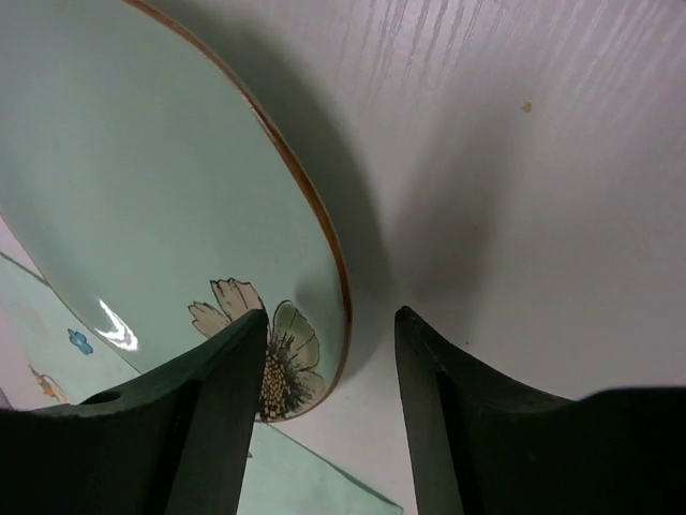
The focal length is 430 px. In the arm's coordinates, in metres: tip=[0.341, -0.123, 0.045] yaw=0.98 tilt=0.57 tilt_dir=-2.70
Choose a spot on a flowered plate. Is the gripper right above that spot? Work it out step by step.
Flowered plate: pixel (155, 199)
Spot straight below the gripper: (338, 305)
Error right in the image ≈ -0.088 m
Error up in the image ≈ 0.023 m
Image right, in the arm's axes = (cos(yaw), sin(yaw)) = (cos(0.98), sin(0.98)) = (0.557, 0.830)
Image up, in the arm's axes = (-sin(yaw), cos(yaw)) = (-0.830, 0.557)
Move = error right * image right + error up * image up = -0.088 * (0.557, 0.830) + 0.023 * (-0.830, 0.557) = (-0.068, -0.060) m
Target = tip + move = (0.341, -0.123) + (-0.068, -0.060) = (0.273, -0.183) m
Distance to move = sqrt((-0.068)^2 + (-0.060)^2) = 0.091 m
Lined up (within 0.02 m)? 0.091 >= 0.02, so no
